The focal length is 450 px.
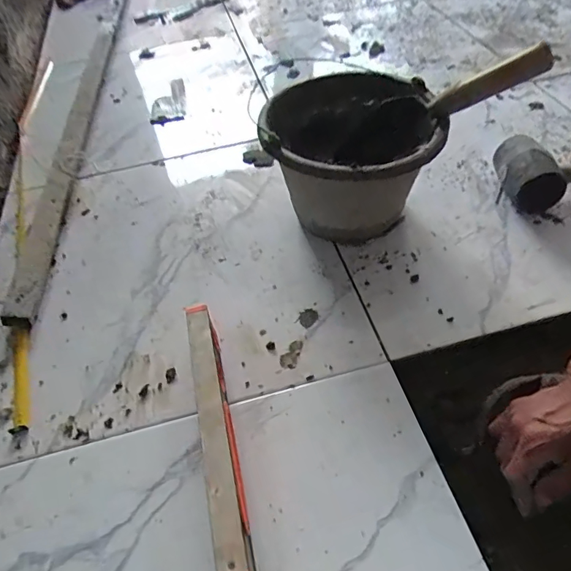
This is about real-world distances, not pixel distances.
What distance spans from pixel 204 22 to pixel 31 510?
1.213 m

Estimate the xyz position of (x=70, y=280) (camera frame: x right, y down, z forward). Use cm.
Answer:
(-30.6, -0.7, 64.2)

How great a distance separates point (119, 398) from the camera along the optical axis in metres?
0.511

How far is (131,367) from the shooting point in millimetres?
538

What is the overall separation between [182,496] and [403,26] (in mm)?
1154

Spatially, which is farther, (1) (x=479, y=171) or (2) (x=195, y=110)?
(2) (x=195, y=110)

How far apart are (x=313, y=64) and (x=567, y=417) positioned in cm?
87.8

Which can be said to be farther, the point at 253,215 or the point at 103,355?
the point at 253,215

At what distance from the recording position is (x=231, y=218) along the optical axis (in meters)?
0.695

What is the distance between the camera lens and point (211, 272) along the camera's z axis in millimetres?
630

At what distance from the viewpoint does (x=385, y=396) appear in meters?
0.487

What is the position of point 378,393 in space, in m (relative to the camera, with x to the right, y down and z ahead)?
(0.102, 0.117, 0.490)

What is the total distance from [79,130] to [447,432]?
79.2 cm

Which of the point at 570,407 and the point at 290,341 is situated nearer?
the point at 570,407

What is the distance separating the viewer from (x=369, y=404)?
1.584 feet

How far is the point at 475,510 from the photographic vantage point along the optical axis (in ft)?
1.475

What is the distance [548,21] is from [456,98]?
2.632ft

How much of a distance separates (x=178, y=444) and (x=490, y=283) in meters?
0.422

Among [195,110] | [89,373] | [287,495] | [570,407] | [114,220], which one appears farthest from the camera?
[195,110]

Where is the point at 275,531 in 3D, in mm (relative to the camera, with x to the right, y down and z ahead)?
(-9, 223, 409)

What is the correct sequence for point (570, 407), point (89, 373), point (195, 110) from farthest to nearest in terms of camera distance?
point (195, 110) → point (89, 373) → point (570, 407)

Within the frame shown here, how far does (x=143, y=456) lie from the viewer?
46.7cm

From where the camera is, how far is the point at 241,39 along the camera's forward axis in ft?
3.674
